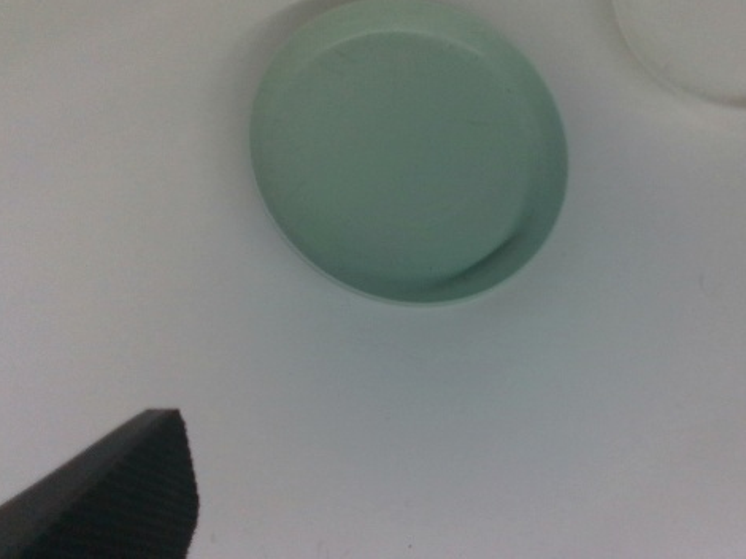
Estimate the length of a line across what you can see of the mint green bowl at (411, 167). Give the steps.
Physical size ≈ 19.0 cm
Edge pixels: (251, 150), (565, 150)
Size in the image = 565 − 251 = 314 px
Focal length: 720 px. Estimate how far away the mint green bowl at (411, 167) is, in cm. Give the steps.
Distance from the camera = focal length × physical size / size in the image = 720 × 19.0 / 314 = 43.6 cm
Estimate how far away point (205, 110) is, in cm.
40.8
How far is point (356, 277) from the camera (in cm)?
40.4
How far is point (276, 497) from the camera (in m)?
0.370
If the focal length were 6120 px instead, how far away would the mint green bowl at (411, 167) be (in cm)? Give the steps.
Distance from the camera = focal length × physical size / size in the image = 6120 × 19.0 / 314 = 370.3 cm
